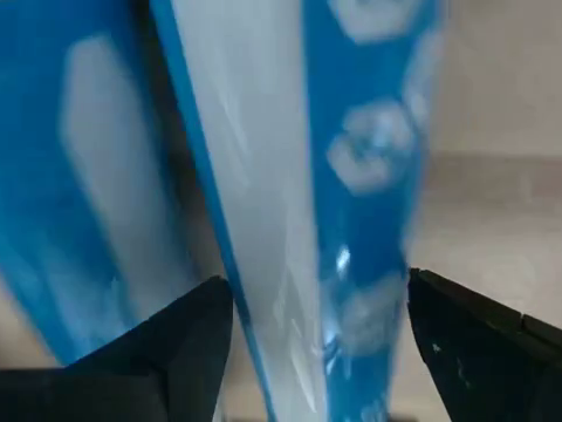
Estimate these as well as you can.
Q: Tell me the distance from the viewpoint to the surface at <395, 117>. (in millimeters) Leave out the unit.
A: 73
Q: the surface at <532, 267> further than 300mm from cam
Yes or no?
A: no
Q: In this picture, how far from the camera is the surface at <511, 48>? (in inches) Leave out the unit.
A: 3.4
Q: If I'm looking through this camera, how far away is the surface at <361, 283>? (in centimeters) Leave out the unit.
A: 9.1
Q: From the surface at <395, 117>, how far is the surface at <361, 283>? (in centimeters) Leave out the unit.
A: 4.0
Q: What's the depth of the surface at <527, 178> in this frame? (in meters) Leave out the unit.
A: 0.109
